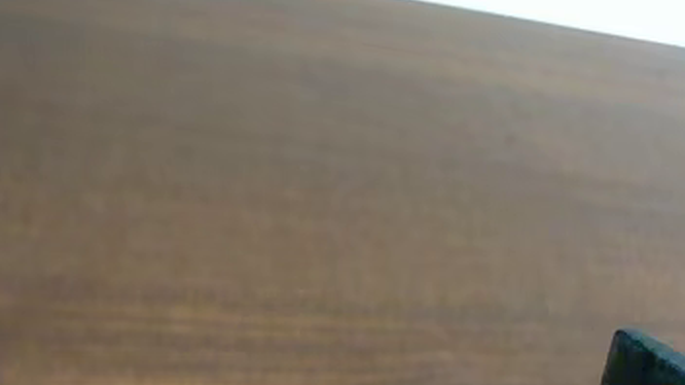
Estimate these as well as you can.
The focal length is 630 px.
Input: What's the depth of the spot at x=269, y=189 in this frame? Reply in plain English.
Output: In this image, the depth of the spot at x=269, y=189 is roughly 35.2 cm.
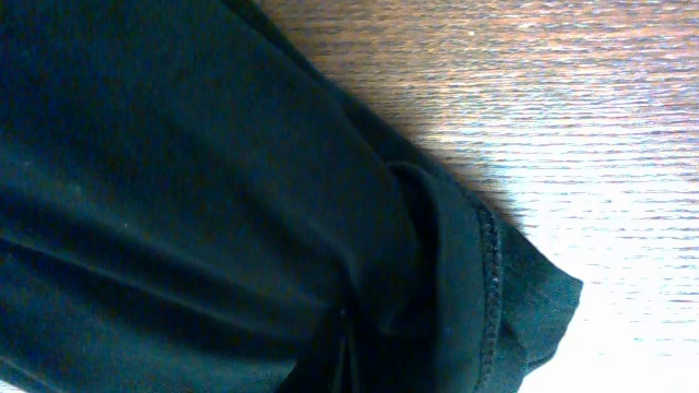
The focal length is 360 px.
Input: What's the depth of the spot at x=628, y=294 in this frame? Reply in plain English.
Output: In this image, the depth of the spot at x=628, y=294 is roughly 9.9 cm.
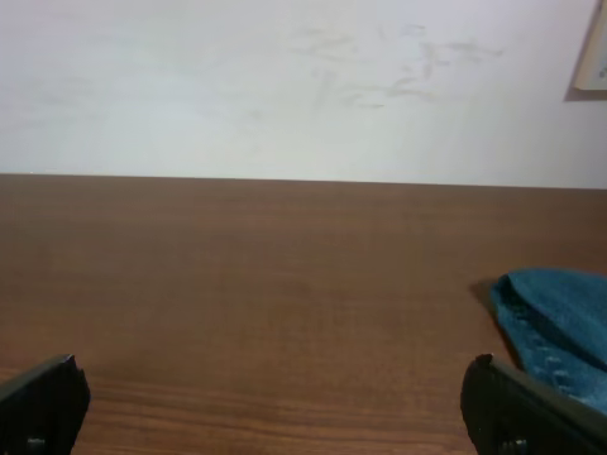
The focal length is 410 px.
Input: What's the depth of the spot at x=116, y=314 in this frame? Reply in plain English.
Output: In this image, the depth of the spot at x=116, y=314 is roughly 35.3 cm.
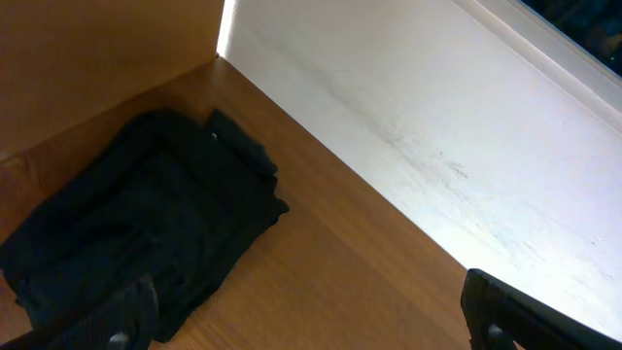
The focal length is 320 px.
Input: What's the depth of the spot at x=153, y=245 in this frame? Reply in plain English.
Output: In this image, the depth of the spot at x=153, y=245 is roughly 39.9 cm.
